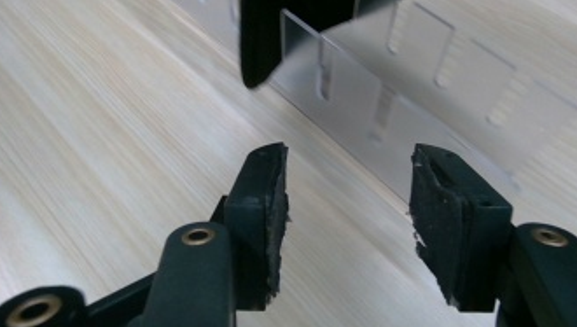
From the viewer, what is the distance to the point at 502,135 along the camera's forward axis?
0.699ft

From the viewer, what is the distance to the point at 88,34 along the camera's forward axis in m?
0.27

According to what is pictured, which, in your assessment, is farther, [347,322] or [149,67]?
[149,67]

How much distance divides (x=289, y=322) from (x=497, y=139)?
6.17 inches

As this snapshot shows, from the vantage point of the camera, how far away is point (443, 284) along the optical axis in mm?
82

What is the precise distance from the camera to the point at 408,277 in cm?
19.6

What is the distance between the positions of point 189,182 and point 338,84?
9.9 centimetres

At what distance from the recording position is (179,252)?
6.8 centimetres

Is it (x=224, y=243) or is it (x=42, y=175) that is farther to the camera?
(x=42, y=175)

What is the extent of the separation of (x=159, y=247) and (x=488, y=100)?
7.62 inches

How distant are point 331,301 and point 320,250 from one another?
26mm

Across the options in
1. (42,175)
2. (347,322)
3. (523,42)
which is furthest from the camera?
(523,42)

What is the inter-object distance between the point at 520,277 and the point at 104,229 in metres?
0.19

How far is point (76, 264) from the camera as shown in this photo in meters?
0.19

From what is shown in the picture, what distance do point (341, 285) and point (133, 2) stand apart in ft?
0.84

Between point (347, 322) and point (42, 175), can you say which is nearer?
point (347, 322)

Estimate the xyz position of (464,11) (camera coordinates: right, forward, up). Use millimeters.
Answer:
(154, 316, 133)

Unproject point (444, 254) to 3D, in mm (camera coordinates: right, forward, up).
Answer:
(34, 81, -20)

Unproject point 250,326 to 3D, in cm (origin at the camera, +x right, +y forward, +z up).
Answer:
(-1.7, 18.2, -7.6)

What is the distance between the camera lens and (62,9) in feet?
0.94

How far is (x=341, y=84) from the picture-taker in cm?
19.9

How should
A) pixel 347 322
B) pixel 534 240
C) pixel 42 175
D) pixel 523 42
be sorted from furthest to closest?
pixel 523 42 → pixel 42 175 → pixel 347 322 → pixel 534 240

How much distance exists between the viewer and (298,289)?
0.627ft
